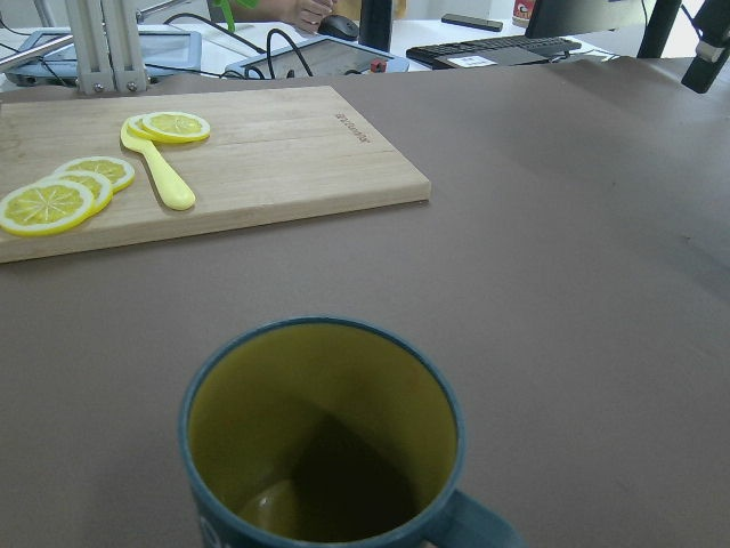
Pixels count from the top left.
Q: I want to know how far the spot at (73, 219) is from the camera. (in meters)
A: 0.341
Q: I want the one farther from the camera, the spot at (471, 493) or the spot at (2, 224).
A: spot at (2, 224)
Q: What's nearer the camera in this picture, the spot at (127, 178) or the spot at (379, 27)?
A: spot at (127, 178)
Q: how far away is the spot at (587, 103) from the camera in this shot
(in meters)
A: 0.701
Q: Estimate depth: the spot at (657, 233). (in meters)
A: 0.450
